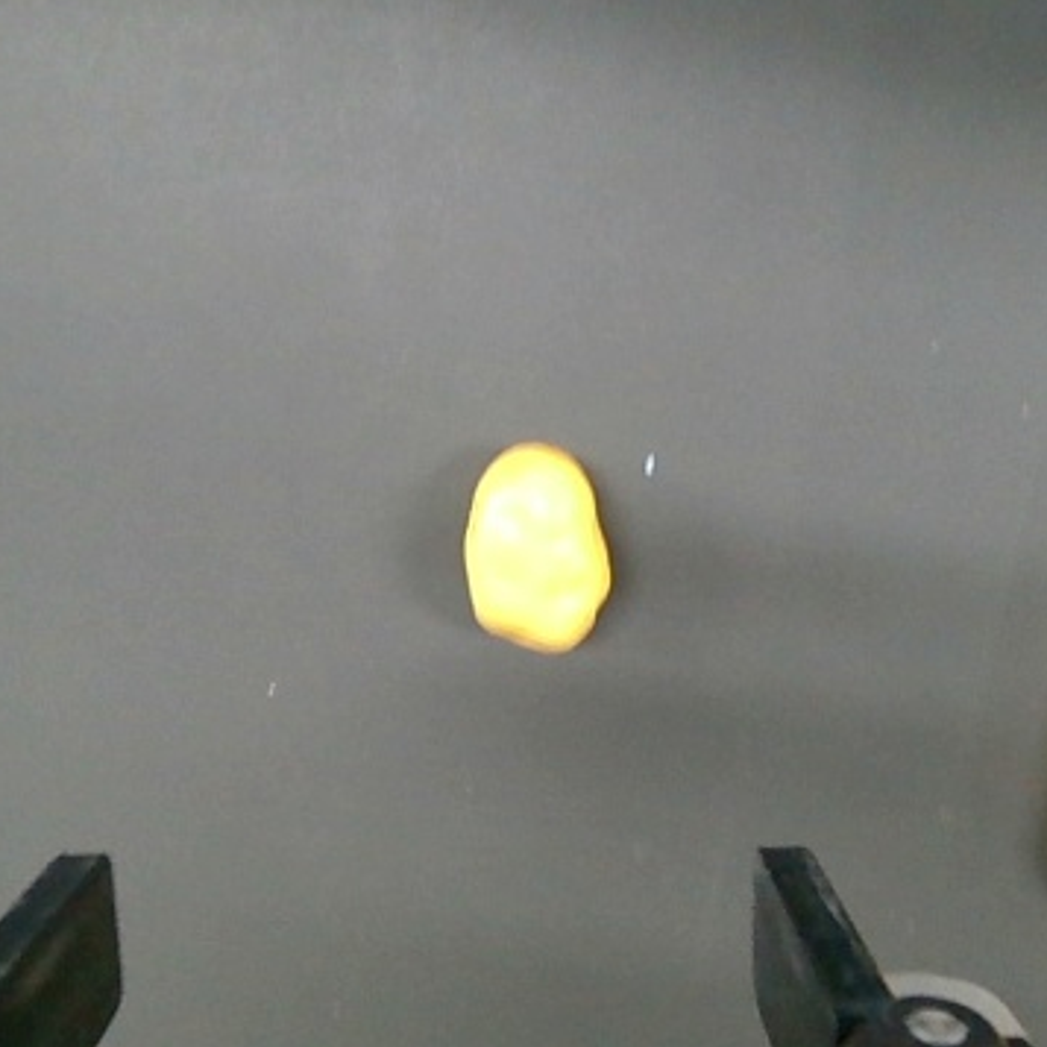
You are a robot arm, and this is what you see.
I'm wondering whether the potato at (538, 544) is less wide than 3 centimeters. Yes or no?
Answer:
no
